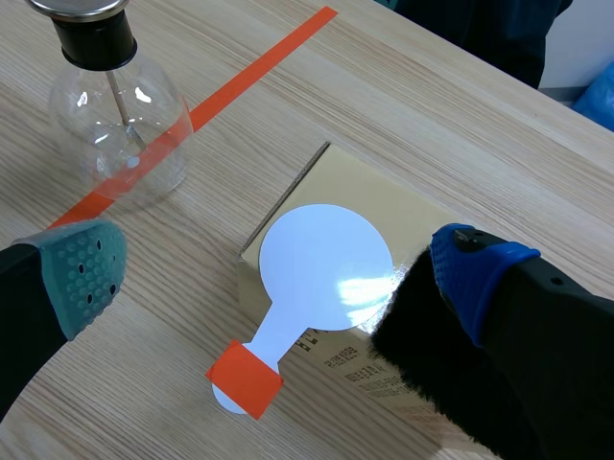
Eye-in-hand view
### Quick one: depth of the spot at pixel (x=229, y=18)?
42.7 cm

### Estimate the true distance between the white paddle at pixel (x=321, y=273) and the spot at pixel (x=369, y=325).
3.5 cm

### Check which of the spot at pixel (x=309, y=128) and the white paddle at pixel (x=321, y=273) is farther from the camera.
the spot at pixel (x=309, y=128)

### Find the distance between the spot at pixel (x=230, y=349) and the camera.
17.5 cm

### Measure the straight-line distance from the spot at pixel (x=356, y=121) to the spot at pixel (x=309, y=128).
5.2 cm

### I'd like the distance from the camera to the spot at pixel (x=356, y=121).
38.6 cm

### For this image, is the camera closer to the spot at pixel (x=369, y=325) or not, when compared with the spot at pixel (x=302, y=431)? (yes/no)
yes

### Tell me if the spot at pixel (x=151, y=149) is beyond 10 cm from the camera. (yes/no)
yes

